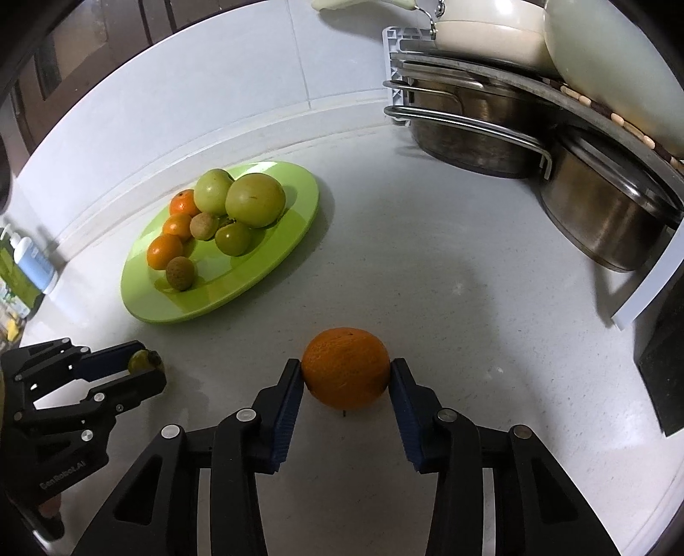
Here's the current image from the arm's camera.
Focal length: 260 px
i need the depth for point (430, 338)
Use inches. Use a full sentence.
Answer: In camera coordinates, point (430, 338) has a depth of 5.8 inches.
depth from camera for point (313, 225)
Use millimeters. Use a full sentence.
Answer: The camera sees point (313, 225) at a depth of 221 millimeters.
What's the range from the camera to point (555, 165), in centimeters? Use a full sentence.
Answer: The range from the camera to point (555, 165) is 16.3 centimeters.
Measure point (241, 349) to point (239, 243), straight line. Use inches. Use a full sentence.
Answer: The direct distance between point (241, 349) and point (239, 243) works out to 3.3 inches.
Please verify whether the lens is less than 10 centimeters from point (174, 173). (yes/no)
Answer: no
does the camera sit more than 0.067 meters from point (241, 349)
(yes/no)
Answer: yes
